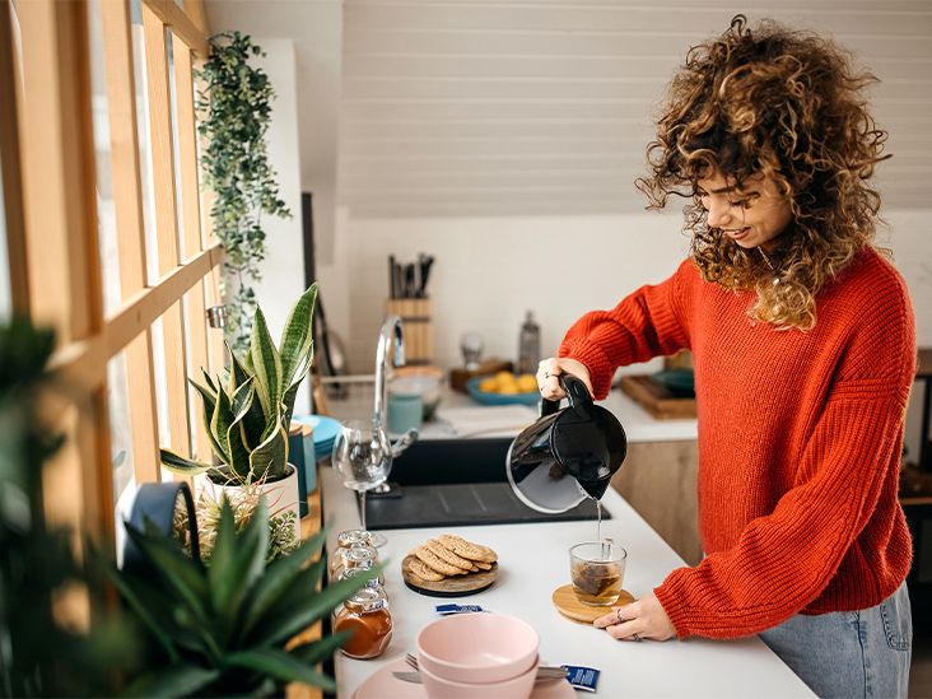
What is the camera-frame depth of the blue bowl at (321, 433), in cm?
246.3
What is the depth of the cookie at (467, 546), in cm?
179.4
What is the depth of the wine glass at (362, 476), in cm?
195.7
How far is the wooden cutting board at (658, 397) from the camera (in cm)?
350.1
